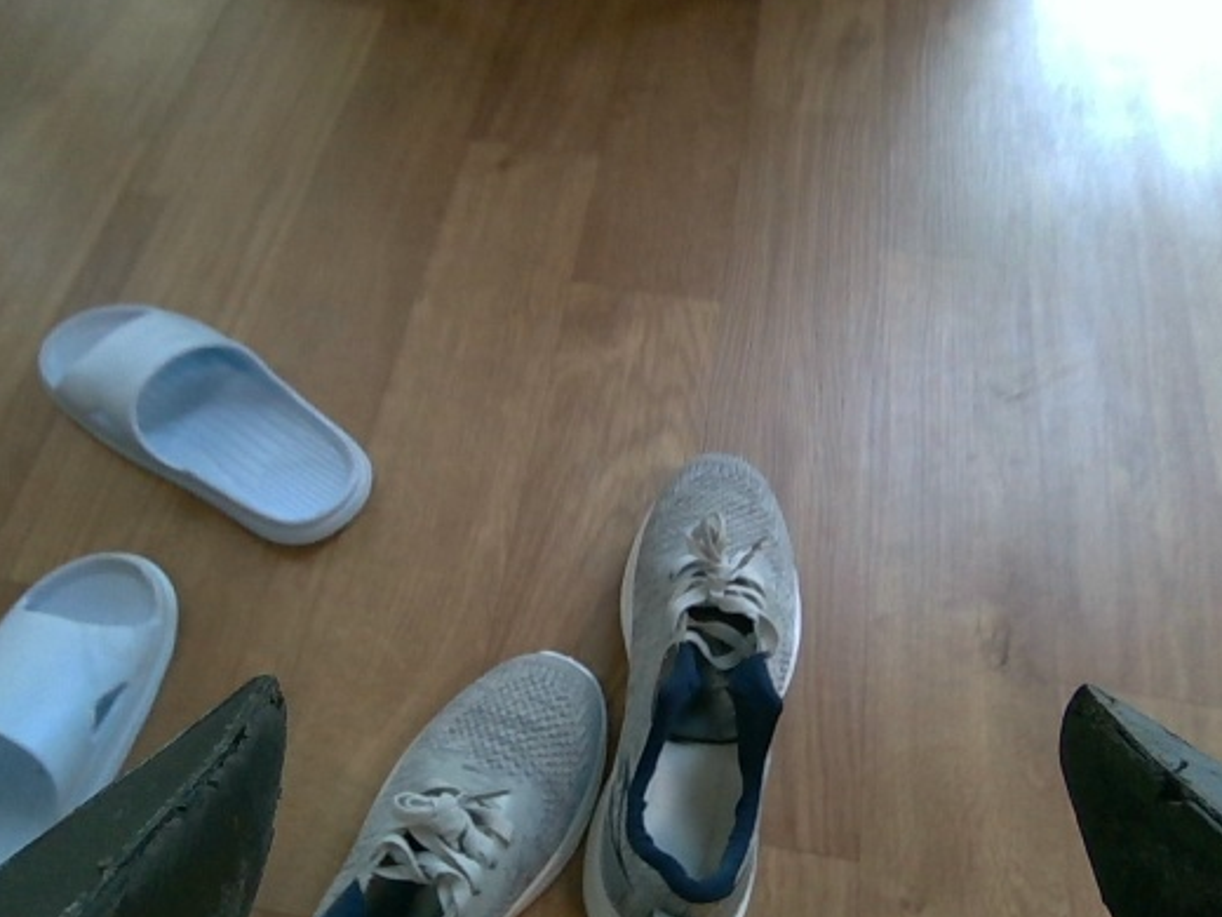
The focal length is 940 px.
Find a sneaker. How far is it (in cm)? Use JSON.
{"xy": [708, 581], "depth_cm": 46.5}
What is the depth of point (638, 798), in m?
0.426
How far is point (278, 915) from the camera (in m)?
0.481
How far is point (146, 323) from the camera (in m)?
0.595
